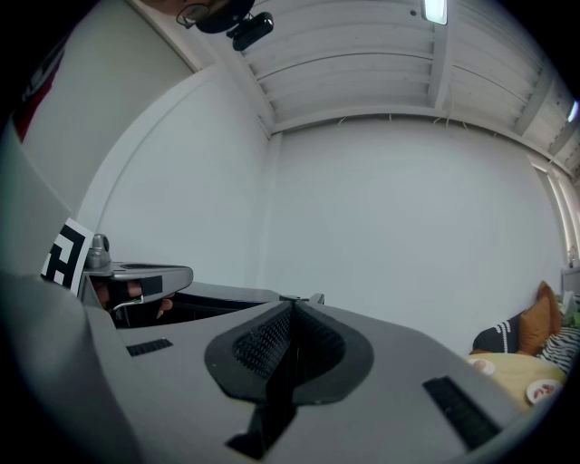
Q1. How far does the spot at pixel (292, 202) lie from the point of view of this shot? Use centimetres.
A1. 123.2 centimetres

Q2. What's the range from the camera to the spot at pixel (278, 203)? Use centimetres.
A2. 128.0 centimetres

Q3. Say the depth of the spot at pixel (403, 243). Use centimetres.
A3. 81.0 centimetres

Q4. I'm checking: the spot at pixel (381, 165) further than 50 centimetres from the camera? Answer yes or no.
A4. yes

